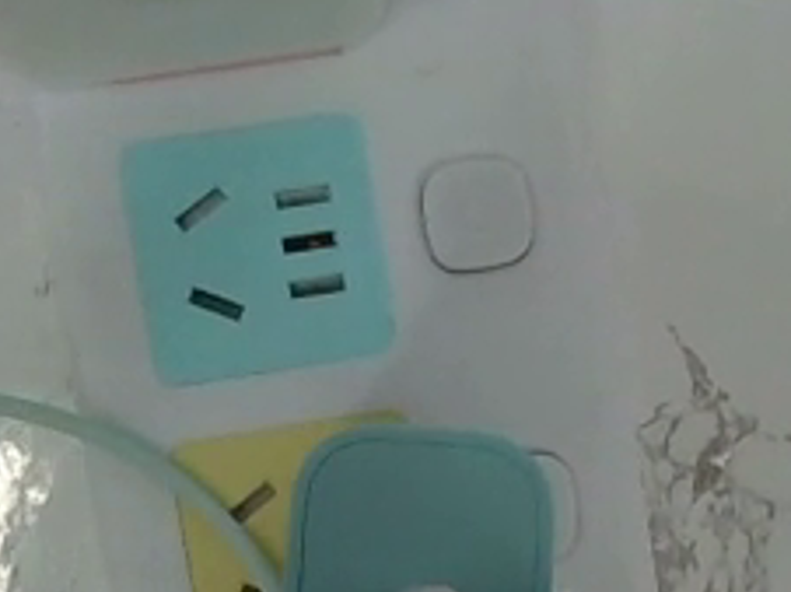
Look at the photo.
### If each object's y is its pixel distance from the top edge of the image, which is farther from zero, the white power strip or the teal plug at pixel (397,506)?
the teal plug

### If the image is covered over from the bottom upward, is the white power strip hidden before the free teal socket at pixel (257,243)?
yes

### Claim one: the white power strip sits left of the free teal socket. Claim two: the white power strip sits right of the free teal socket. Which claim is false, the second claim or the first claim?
the first claim

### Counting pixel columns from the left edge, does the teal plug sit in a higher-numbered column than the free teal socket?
yes

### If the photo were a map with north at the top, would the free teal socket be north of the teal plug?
yes

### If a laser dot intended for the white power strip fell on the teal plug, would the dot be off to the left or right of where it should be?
left

